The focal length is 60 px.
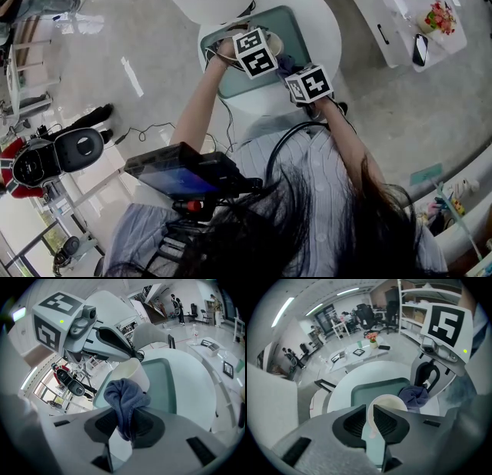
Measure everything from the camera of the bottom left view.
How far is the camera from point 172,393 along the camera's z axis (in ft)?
0.394

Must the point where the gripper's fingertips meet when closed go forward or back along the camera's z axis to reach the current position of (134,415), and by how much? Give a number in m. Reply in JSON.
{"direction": "back", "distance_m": 0.021}

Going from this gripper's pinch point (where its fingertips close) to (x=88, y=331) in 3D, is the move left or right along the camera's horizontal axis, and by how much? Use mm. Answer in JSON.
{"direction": "left", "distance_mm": 53}

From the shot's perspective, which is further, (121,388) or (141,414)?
(121,388)

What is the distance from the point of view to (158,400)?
132 mm

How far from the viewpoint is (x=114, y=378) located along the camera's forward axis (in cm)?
16.1

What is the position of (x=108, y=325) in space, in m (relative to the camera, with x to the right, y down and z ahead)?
(-0.035, -0.114, 0.104)

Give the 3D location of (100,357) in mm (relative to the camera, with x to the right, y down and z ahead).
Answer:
(-44, -37, 102)

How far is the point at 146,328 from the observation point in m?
0.520

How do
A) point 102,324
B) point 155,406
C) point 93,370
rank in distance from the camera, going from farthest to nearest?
point 93,370 → point 155,406 → point 102,324

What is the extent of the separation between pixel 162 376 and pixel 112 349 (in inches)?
6.67

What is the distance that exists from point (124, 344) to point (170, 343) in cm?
56.9

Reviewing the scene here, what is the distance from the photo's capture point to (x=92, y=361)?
291.9cm

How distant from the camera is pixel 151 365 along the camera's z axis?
22.7 cm

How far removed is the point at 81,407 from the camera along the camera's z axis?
1.471m

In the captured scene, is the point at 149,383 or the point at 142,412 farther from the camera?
the point at 149,383

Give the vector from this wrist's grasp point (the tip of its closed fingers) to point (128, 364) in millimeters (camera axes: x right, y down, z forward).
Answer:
(18, -86, 52)

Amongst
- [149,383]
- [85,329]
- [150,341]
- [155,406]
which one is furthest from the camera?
[150,341]

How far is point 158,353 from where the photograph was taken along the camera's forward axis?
0.246 meters

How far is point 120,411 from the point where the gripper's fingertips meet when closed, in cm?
2.2

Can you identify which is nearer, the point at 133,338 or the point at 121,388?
the point at 121,388

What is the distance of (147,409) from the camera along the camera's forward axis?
0.253 ft

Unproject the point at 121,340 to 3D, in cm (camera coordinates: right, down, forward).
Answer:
(-0.5, -8.5, 12.4)

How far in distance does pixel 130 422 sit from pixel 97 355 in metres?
0.130

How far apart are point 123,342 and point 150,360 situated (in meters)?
0.161

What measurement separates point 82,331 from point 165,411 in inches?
8.81

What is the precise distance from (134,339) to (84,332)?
0.700 m
